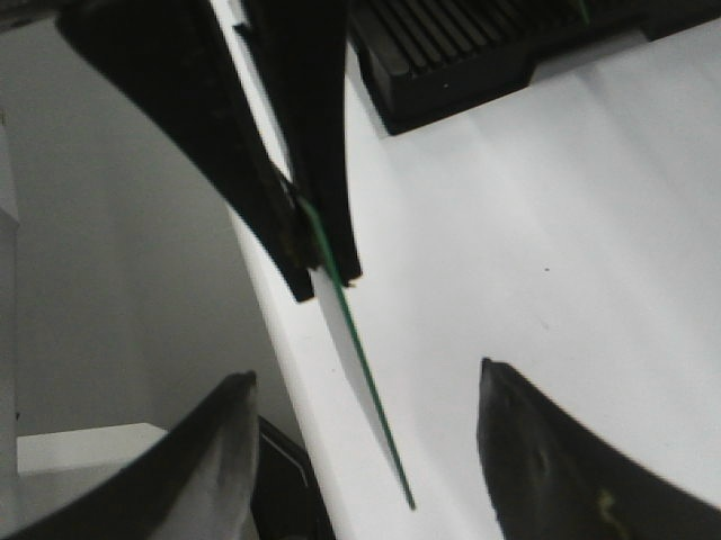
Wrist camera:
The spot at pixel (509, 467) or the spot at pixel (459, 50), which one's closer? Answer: spot at pixel (509, 467)
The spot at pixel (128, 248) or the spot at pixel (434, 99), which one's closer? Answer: spot at pixel (434, 99)
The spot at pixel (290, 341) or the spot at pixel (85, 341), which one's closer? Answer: spot at pixel (290, 341)
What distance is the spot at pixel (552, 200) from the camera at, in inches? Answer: 12.1
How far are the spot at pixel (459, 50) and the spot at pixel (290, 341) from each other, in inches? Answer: 7.6
